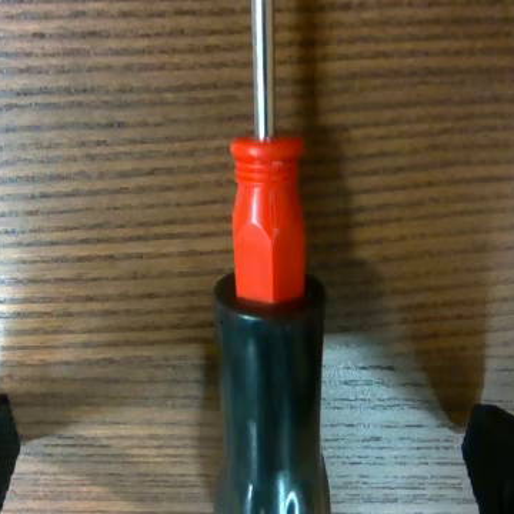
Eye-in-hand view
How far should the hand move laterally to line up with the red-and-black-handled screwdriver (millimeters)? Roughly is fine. Right 4 mm
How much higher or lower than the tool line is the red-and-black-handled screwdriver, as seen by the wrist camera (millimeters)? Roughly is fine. Up 37 mm
